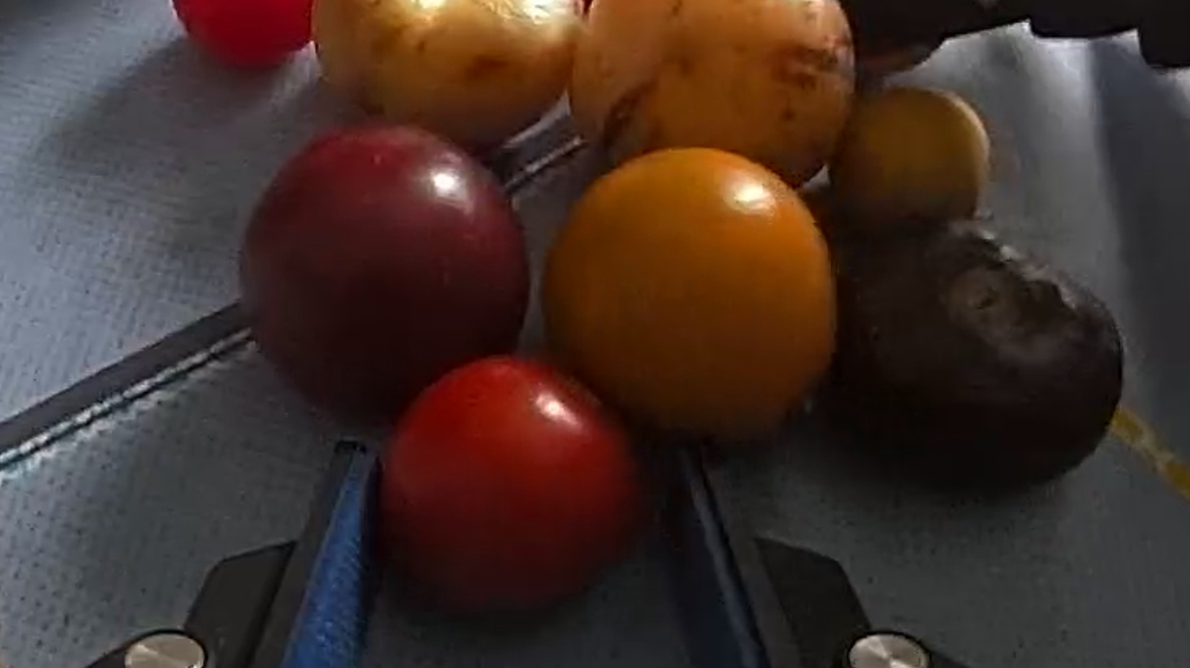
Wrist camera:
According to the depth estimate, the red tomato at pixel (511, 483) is 10.5cm from the camera.
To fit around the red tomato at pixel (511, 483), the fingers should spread 3.0cm.
